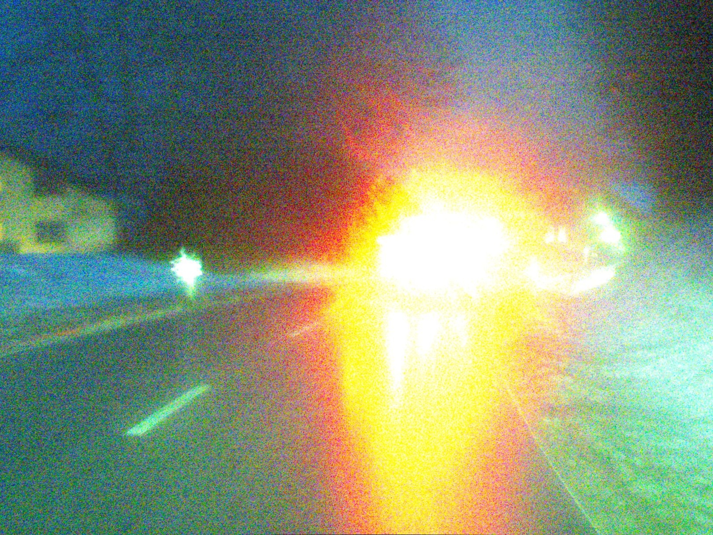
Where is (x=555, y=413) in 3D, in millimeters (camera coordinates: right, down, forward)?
(1758, 1281, 13516)

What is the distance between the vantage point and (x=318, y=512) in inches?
330

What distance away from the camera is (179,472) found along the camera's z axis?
9.87m

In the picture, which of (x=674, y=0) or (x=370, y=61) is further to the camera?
(x=370, y=61)

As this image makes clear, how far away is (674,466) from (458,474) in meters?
1.45

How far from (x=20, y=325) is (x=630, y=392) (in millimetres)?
10199

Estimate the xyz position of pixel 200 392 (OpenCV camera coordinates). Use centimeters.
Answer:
(-154, 123, 1509)

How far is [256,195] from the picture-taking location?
5195 cm

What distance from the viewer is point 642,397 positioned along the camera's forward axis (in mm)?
15699

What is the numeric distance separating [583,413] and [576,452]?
3.01 m

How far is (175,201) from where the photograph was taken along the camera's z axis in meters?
51.8

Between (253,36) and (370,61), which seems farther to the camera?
(370,61)

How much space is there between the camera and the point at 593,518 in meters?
8.60

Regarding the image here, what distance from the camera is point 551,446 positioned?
11533 mm

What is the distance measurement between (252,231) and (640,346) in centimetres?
3195

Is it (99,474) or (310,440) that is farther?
(310,440)

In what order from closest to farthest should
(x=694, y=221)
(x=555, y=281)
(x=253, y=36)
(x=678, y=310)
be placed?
(x=678, y=310)
(x=694, y=221)
(x=555, y=281)
(x=253, y=36)

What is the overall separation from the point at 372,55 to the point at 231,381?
51.5m

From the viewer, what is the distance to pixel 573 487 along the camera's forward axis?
31.6 ft

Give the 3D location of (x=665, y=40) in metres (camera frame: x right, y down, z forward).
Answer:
(7.17, -5.24, 35.40)

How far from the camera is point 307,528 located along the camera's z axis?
8063 millimetres

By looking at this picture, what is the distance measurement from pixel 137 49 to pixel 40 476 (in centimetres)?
4939

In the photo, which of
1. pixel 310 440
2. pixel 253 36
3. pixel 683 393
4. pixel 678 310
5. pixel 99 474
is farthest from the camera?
pixel 253 36
